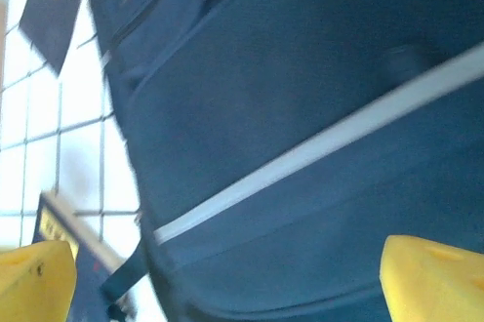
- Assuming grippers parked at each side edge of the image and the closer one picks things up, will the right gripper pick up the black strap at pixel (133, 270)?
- no
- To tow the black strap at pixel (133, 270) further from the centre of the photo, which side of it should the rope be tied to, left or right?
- left
